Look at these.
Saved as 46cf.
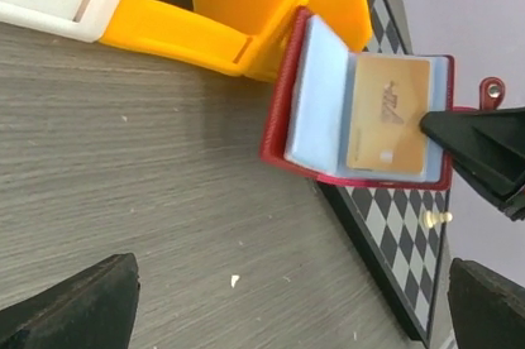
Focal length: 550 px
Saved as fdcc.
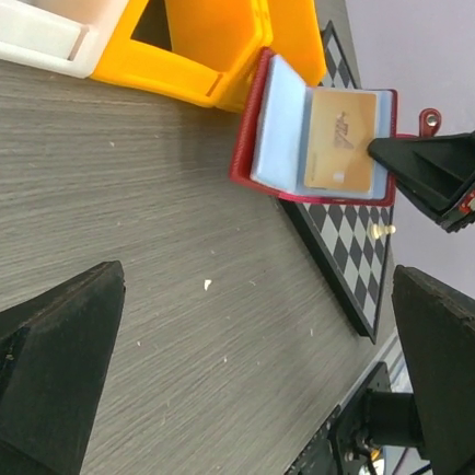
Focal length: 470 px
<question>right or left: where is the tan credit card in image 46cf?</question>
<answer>Right.</answer>
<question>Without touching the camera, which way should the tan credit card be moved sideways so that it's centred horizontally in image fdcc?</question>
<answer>Left.</answer>
